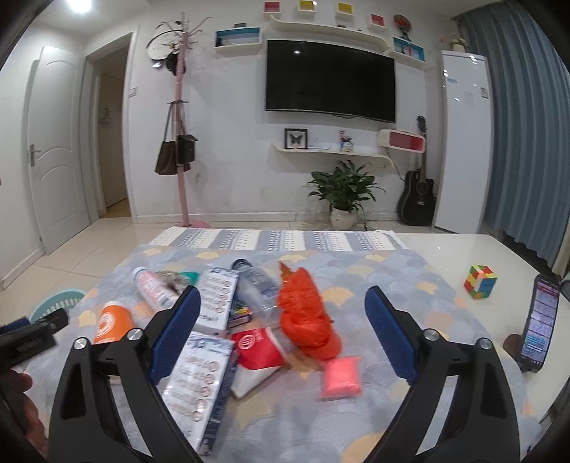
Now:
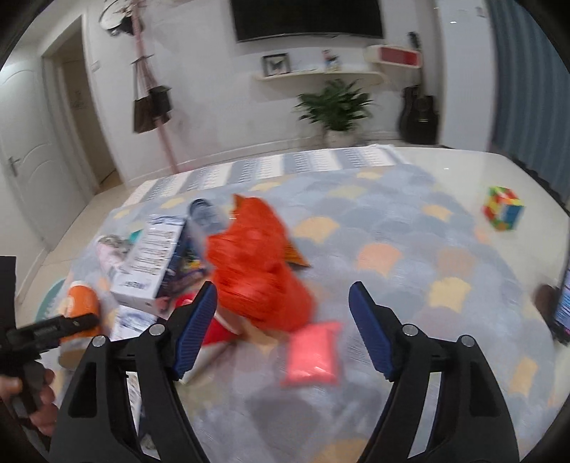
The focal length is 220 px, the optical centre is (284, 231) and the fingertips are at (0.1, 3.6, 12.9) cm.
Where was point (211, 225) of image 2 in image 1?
[261, 283]
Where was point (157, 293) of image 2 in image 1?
[226, 327]
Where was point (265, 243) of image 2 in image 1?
[317, 300]
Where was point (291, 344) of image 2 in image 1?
[326, 370]
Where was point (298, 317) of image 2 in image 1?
[334, 351]
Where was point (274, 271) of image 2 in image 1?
[322, 318]
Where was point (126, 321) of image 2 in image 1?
[200, 344]
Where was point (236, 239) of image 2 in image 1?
[303, 294]
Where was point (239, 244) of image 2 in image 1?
[304, 297]
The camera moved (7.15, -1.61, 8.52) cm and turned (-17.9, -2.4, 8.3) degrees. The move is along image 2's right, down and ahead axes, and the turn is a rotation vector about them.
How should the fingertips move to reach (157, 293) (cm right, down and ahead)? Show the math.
In image 1: (226, 327)
Lens distortion: too large to triangulate
Depth by eye: about 17.5 cm
Right of the camera: about -11.8 cm
Down from the camera: about 5.8 cm
From the fingertips = (right, down, depth) - fingertips = (-11.8, 5.8, 17.5) - (0.1, 3.6, 12.9) = (-11.9, 2.2, 4.6) cm
Between the fingers? no
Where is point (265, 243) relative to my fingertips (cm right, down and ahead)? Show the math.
In image 1: (317, 300)
Lens distortion: small
Corrected for the turn = (317, 300) rotated by (17.9, 2.4, -8.3) degrees = (329, 224)
Disparity in x = 329 - 265 = 64 px
Pixels from centre = 329 - 284 = 45 px
Depth = (focal length * move right - pixels from centre * move ahead) / disparity = (220 * 7.15 - 45 * 8.52) / 64 = (1573 - 383.4) / 64 = 1189.6 / 64 = 18.6 cm
Right of the camera = (x - centre x) * depth / focal length = (265 - 284) * 18.6 / 220 = -1.6 cm
Down from the camera = (y - centre y) * depth / focal length = (243 - 231) * 18.6 / 220 = 1.0 cm
From the fingertips = (right, down, depth) - fingertips = (-1.6, 1.0, 18.6) - (0.1, 3.6, 12.9) = (-1.7, -2.6, 5.7) cm
Between the fingers? no
